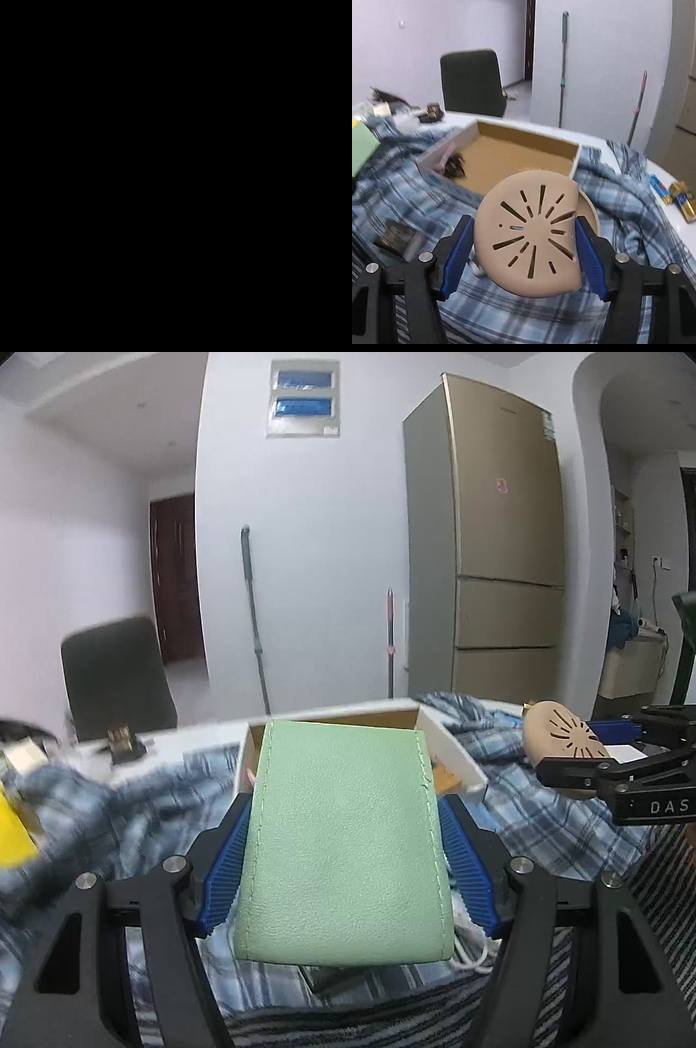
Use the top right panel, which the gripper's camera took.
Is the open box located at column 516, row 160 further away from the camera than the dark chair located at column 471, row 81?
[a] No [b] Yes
a
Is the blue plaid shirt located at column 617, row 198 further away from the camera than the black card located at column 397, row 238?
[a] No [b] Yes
b
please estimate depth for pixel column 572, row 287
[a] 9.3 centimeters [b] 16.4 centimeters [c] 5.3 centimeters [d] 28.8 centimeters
a
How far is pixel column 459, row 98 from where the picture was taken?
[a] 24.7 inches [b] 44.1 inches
b
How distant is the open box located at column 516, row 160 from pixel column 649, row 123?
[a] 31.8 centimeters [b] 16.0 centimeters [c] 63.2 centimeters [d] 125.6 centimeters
d
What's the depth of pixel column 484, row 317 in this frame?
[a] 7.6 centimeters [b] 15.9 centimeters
b
